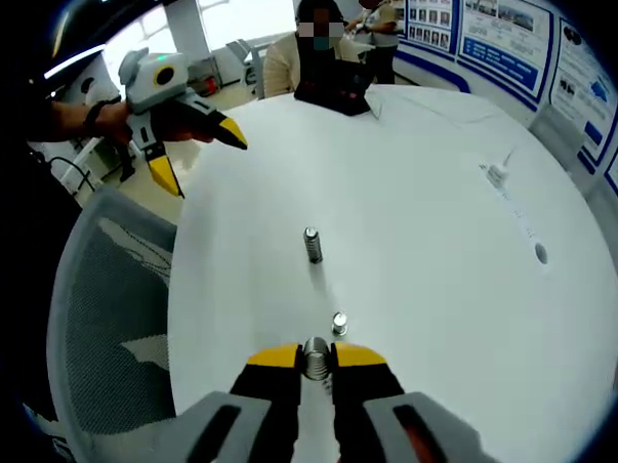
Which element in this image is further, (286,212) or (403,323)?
(286,212)

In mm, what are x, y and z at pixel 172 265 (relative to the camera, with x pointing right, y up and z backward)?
(-206, -49, -275)

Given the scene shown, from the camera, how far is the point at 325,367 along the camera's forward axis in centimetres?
9.3

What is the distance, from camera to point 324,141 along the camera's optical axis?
0.396m

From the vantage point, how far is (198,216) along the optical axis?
0.324m

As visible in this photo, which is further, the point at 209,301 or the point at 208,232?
the point at 208,232

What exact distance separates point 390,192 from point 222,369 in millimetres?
325

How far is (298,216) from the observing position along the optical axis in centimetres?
29.6

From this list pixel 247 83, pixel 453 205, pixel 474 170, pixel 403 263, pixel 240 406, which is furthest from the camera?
pixel 247 83

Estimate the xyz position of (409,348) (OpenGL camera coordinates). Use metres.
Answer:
(0.104, -0.121, -0.182)

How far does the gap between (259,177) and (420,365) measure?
14.04 inches

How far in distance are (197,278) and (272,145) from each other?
289 millimetres

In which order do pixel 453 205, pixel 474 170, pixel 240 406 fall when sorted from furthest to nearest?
pixel 474 170, pixel 453 205, pixel 240 406

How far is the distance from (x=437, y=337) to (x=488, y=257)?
0.142 meters

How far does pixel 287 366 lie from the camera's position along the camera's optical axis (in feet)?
0.252

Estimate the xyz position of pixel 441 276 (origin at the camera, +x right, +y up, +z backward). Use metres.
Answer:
(0.160, -0.052, -0.222)

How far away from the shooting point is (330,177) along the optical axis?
33.4 cm

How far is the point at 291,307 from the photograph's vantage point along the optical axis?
0.741ft

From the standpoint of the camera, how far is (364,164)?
0.345 metres

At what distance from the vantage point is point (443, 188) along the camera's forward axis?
29.8 cm

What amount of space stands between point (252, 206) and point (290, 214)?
6.4cm

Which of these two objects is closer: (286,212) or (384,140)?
(286,212)

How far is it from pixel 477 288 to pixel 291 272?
237 millimetres
